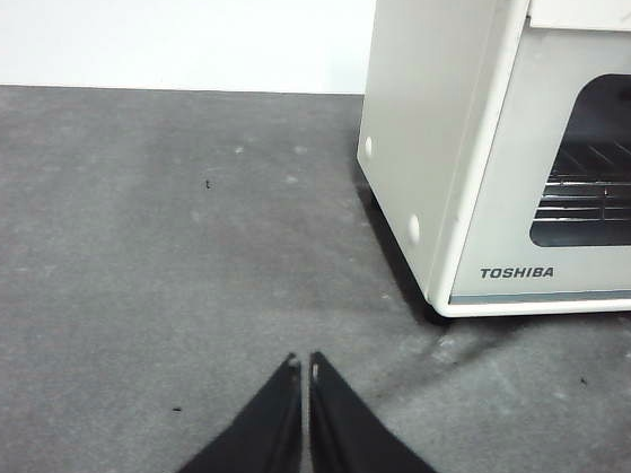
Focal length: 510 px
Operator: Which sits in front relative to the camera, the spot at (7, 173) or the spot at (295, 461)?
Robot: the spot at (295, 461)
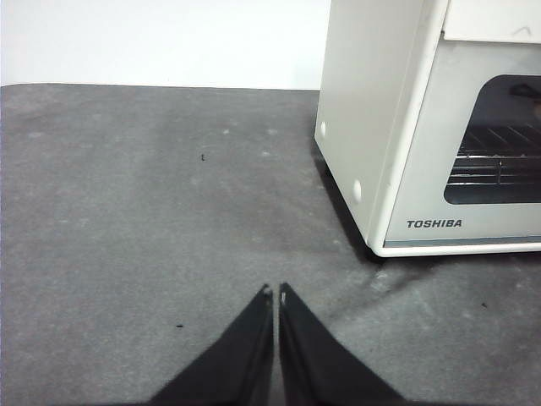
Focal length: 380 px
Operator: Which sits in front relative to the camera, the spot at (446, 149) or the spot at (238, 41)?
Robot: the spot at (446, 149)
